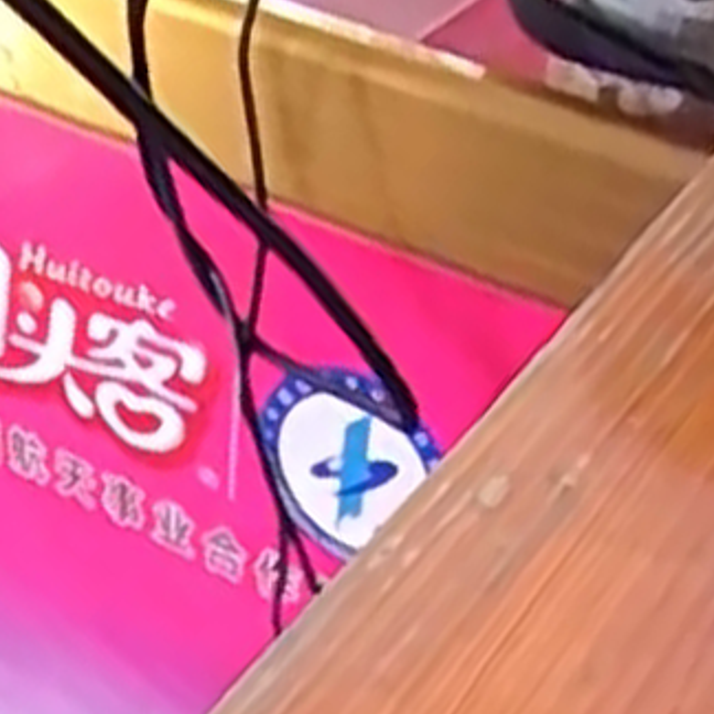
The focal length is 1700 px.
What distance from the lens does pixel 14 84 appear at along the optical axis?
2.182 ft

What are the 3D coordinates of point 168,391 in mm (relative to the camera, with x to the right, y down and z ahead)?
(-79, 15, 717)

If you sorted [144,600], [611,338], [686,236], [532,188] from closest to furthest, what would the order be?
[611,338]
[686,236]
[532,188]
[144,600]

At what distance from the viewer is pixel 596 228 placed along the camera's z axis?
1.790ft

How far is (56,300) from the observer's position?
73.5 centimetres

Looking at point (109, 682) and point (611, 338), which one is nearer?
point (611, 338)

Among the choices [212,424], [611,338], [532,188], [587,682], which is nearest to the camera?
[587,682]

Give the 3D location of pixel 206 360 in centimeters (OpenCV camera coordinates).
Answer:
(-6.1, 0.1, 69.4)

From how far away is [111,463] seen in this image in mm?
763

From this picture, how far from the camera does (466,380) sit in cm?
63.1

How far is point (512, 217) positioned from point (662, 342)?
18.0 cm

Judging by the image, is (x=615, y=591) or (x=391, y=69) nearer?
(x=615, y=591)

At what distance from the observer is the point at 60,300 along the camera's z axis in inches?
28.88

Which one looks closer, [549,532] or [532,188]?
[549,532]

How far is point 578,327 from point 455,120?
7.11 inches

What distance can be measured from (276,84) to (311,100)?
0.015 meters

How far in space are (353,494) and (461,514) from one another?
1.167 ft

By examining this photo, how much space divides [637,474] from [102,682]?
526 mm

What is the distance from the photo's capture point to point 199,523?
0.741 meters

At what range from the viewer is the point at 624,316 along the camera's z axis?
15.73 inches

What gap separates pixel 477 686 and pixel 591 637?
2.4cm

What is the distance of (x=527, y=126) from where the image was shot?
1.812 feet

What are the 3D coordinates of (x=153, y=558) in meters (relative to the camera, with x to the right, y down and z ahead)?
(-0.092, 0.091, 0.770)
